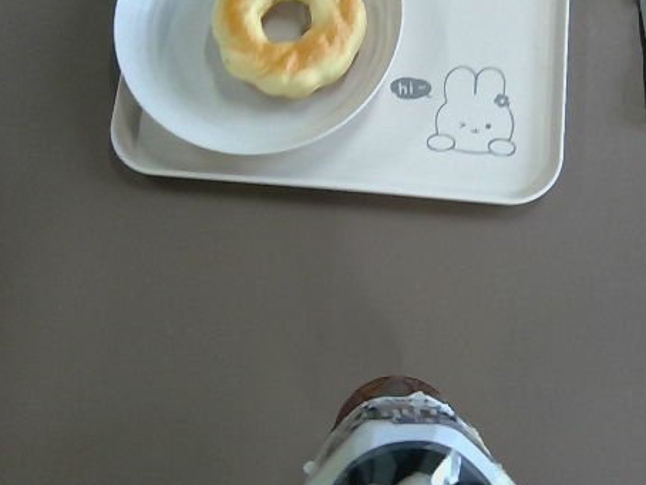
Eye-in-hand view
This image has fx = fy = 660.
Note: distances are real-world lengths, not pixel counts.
How far is it from the point at (564,336) over to the point at (581,177)? Round it. -> 11 cm
How far does the point at (581,177) lie from the point of view of this shot? Round it. -> 43 cm
Estimate the true distance between the point at (302,142) and the point at (613,138). Round it. -> 21 cm
Looking at this photo, what's the depth of the point at (185,211)? Round it. -> 46 cm
Q: distance between the point at (315,53) and the point at (185,211)? Round it. -> 14 cm
